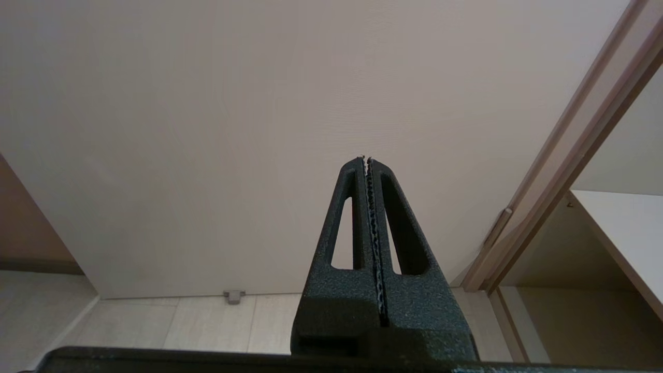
Prompt: I want to know how far point (25, 77) is from point (151, 156).
(1) 182 mm
(2) 126 mm
Response: (1) 182 mm

Prompt: From where this photo was taken, how far away is point (524, 256)?
(1) 754 mm
(2) 375 mm
(3) 186 mm
(4) 1516 mm
Response: (1) 754 mm

Prompt: How much farther off is point (593, 143) than point (25, 77)?
(1) 49 mm
(2) 23 mm
(3) 103 mm
Response: (3) 103 mm

Prompt: how far away is point (175, 74) from the camera in this shot
(1) 454 mm
(2) 197 mm
(3) 300 mm
Response: (1) 454 mm

Prompt: What depth would a depth sensor at the camera report for point (522, 241)?
(1) 733 mm
(2) 1249 mm
Response: (1) 733 mm

Prompt: Estimate, in the real 3D scene, the distance from point (522, 241) to point (593, 143).
(1) 509 mm
(2) 963 mm
(3) 143 mm
(4) 270 mm
Response: (4) 270 mm

